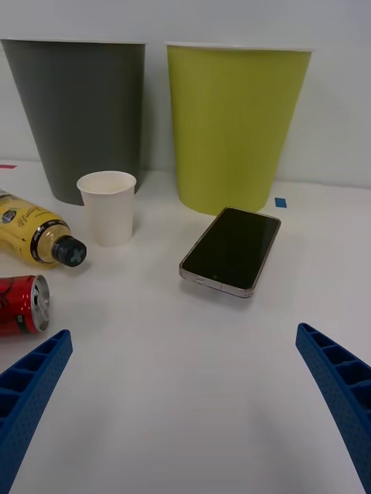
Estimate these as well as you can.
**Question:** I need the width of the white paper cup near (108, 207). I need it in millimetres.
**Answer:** 58 mm

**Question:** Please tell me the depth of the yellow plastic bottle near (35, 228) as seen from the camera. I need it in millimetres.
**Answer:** 331 mm

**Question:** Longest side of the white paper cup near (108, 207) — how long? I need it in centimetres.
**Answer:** 10.0 cm

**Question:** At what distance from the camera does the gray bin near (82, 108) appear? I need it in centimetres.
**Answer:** 41.0 cm

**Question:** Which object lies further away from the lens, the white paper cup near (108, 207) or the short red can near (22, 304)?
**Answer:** The white paper cup

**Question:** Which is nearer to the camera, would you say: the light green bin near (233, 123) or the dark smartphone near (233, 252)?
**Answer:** The dark smartphone

